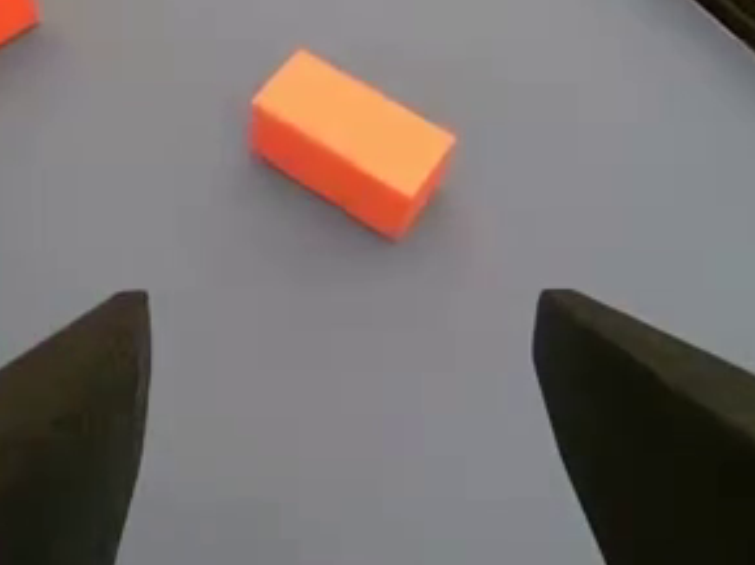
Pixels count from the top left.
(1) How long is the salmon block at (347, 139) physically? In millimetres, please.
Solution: Roughly 62 mm.
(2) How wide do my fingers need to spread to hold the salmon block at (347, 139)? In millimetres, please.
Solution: Roughly 38 mm.
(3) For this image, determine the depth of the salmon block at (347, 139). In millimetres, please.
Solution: Roughly 261 mm.
